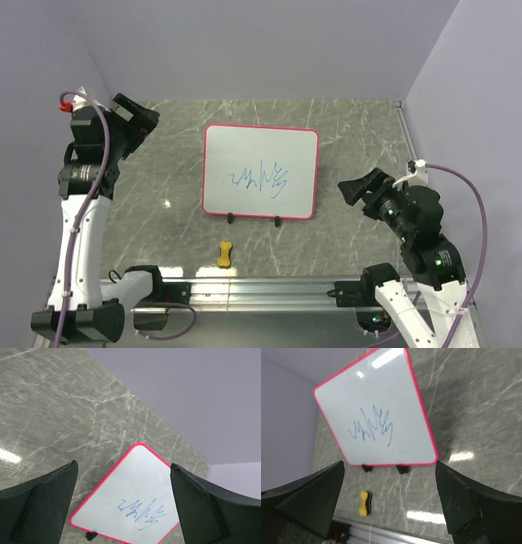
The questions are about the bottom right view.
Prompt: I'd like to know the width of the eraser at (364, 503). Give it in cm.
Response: 3.3 centimetres

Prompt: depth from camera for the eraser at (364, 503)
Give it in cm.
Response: 50.8 centimetres

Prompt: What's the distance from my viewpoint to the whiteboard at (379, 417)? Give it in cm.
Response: 39.7 centimetres

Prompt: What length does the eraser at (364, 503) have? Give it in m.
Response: 0.076 metres

